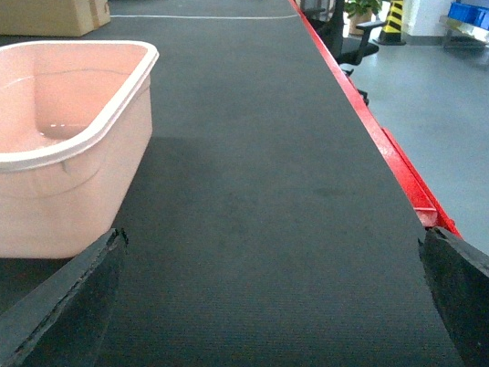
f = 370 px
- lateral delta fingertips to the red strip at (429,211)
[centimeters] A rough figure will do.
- 23 cm to the right
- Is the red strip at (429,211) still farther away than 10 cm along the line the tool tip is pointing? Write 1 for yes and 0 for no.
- 1
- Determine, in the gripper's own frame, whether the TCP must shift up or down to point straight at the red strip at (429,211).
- down
